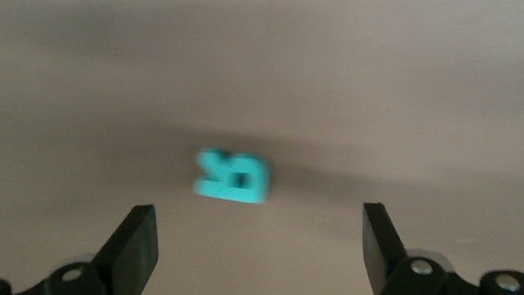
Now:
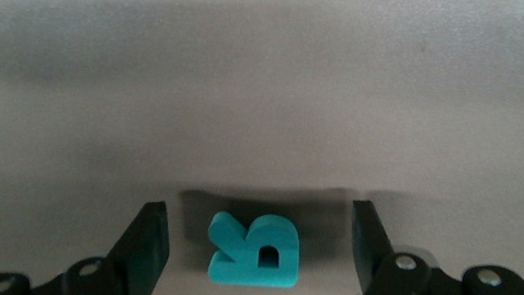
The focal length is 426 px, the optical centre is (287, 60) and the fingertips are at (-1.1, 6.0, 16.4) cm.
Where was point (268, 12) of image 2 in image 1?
[263, 12]
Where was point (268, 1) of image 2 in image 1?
[262, 2]
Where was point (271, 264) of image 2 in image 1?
[245, 182]
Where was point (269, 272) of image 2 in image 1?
[244, 192]
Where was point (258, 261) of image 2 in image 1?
[236, 183]
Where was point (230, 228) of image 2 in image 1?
[215, 159]
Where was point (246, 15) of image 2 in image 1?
[242, 13]
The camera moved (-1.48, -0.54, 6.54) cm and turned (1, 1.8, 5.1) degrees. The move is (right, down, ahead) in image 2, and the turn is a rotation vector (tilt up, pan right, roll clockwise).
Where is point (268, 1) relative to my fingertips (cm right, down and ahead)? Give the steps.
Same point in image 1: (262, 2)
Lens distortion: small
With the camera's turn undone = (262, 2) rotated by (-1, -1.8, -5.1) degrees = (244, 12)
Shift in x = 244 - 268 = -24 px
Pixels from centre = 244 - 287 = -43 px
Depth = (focal length * move right - pixels from centre * move ahead) / shift = (426 * (-1.48) - (-43) * 6.54) / (-24) = (-630.48 - (-281.22)) / (-24) = -349.26 / (-24) = 14.6 cm
Right of the camera = (x - centre x) * depth / focal length = (268 - 287) * 14.6 / 426 = -0.7 cm
Down from the camera = (y - centre y) * depth / focal length = (1 - 60) * 14.6 / 426 = -2.0 cm
Offset = (right, down, depth) - fingertips = (-0.7, -2.0, 14.6) - (-1.1, 6.0, 16.4) = (0.4, -8.0, -1.8) cm
Is that point where the fingertips would close? no
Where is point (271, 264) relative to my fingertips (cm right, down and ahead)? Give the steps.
Same point in image 1: (245, 182)
Lens distortion: small
With the camera's turn undone = (245, 182) rotated by (-1, -1.8, -5.1) degrees = (243, 194)
Shift in y = 194 - 264 = -70 px
Pixels from centre = 194 - 60 = 134 px
Depth = (focal length * move down - pixels from centre * move ahead) / shift = (426 * (-0.54) - 134 * 6.54) / (-70) = (-230.04 - 876.36) / (-70) = -1106.4 / (-70) = 15.8 cm
Right of the camera = (x - centre x) * depth / focal length = (271 - 287) * 15.8 / 426 = -0.6 cm
Down from the camera = (y - centre y) * depth / focal length = (264 - 60) * 15.8 / 426 = 7.6 cm
Offset = (right, down, depth) - fingertips = (-0.6, 7.6, 15.8) - (-1.1, 6.0, 16.4) = (0.5, 1.6, -0.6) cm
Is that point where the fingertips would close? maybe
